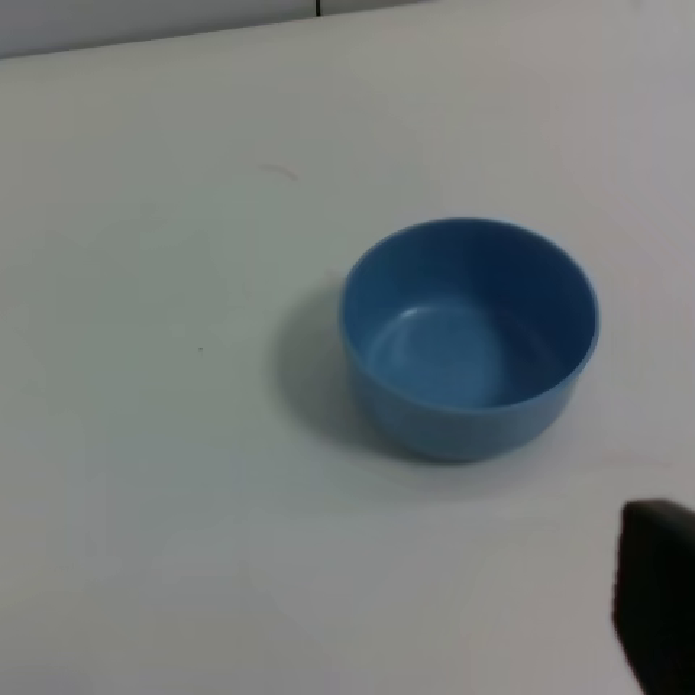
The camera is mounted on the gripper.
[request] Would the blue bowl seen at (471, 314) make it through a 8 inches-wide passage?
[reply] Yes.
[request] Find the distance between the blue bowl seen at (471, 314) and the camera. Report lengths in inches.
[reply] Approximately 18.4 inches.
